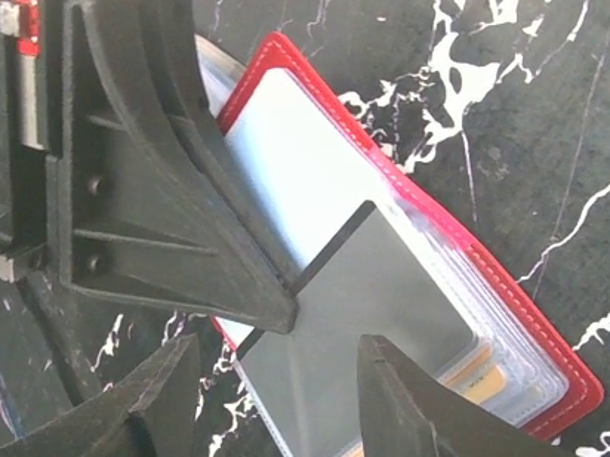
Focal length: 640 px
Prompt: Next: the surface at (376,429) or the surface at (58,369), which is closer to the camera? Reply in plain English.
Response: The surface at (376,429) is nearer the lens.

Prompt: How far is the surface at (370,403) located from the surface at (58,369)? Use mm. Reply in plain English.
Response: My estimate is 314 millimeters.

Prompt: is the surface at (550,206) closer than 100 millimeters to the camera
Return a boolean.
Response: false

